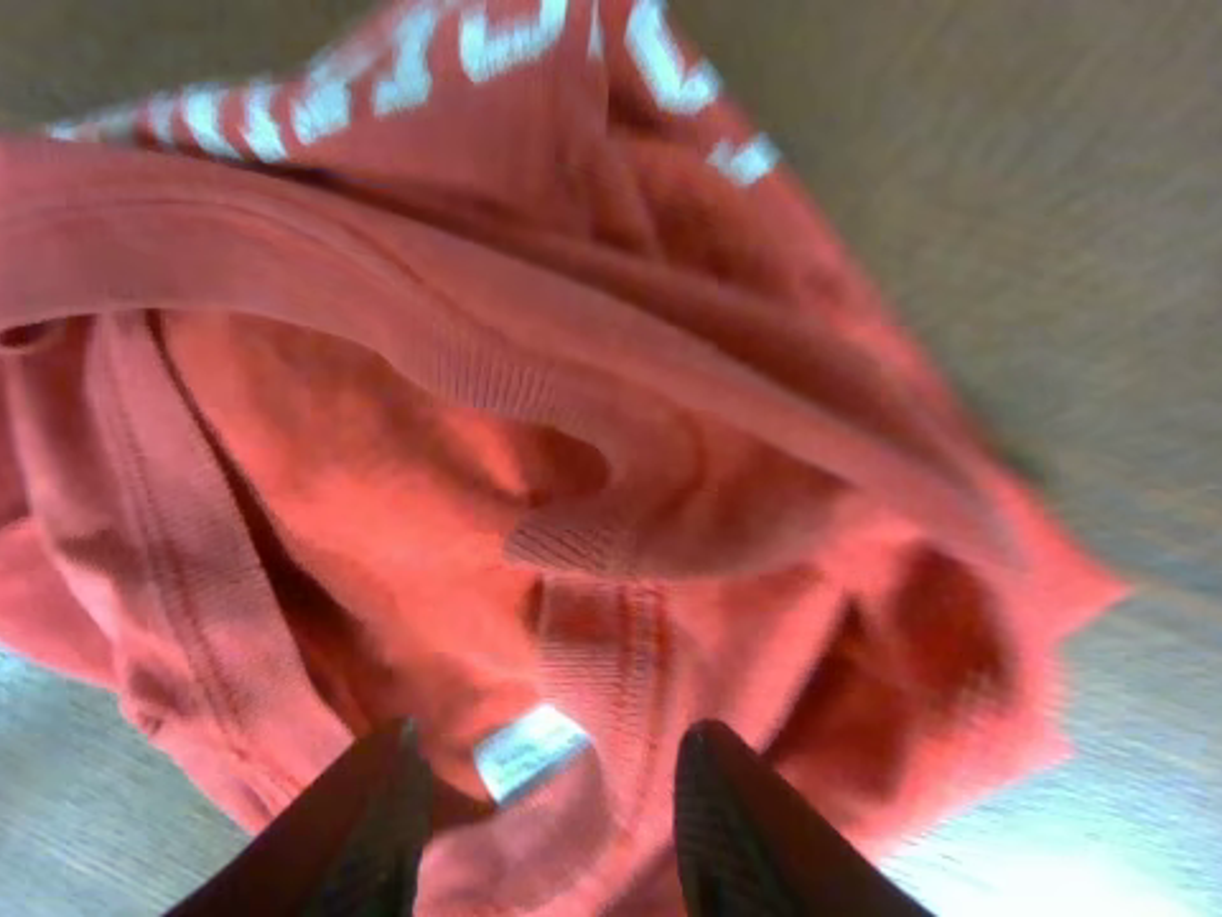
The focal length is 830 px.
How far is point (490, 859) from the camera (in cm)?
16.2
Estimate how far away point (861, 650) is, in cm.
16.1
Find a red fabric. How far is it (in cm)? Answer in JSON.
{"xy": [439, 421], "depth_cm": 15.6}
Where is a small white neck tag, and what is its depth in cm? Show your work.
Position in the image: (530, 750)
Edge pixels: (512, 724), (546, 775)
Apparent size = sqrt((546 - 512)^2 + (775 - 724)^2) = 61 px
True size: about 1.2 cm
Depth = focal length * true size / apparent size = 830 * 1.2 / 61 = 16.3 cm
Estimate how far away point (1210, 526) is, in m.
0.176
